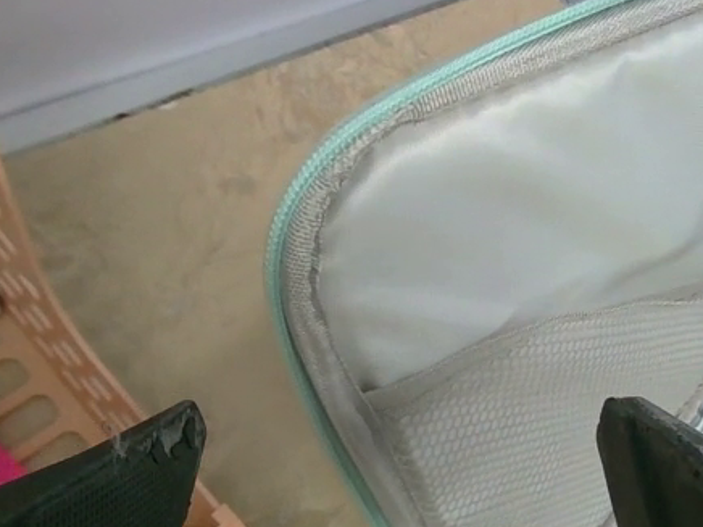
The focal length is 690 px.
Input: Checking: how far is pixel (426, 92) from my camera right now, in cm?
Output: roughly 14.2 cm
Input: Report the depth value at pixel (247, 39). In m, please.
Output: roughly 0.517 m
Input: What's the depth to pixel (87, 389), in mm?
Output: roughly 338 mm
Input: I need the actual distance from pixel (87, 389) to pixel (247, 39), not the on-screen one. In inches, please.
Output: roughly 11.3 in
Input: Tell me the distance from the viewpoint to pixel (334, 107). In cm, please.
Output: roughly 51.4 cm
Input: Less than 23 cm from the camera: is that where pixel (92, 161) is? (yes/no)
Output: no
